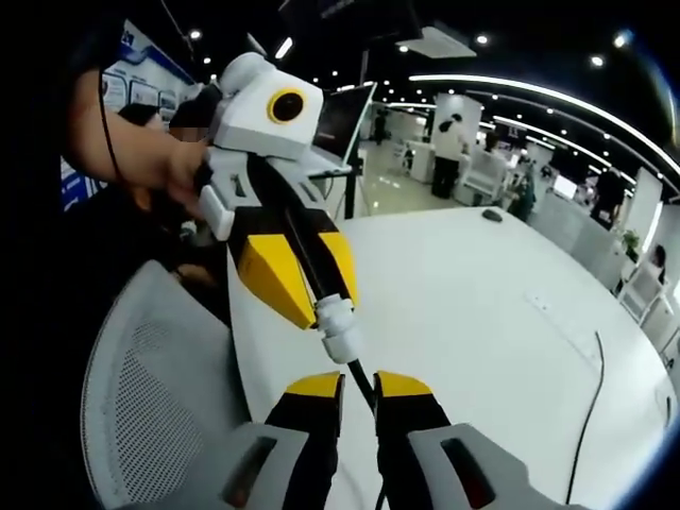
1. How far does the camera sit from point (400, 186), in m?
3.607 m
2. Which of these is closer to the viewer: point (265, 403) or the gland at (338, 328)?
the gland at (338, 328)
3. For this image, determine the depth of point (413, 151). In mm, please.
3821 mm
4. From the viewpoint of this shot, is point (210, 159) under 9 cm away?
no
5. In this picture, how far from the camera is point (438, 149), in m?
2.950 m
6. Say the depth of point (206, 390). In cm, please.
19.7 cm
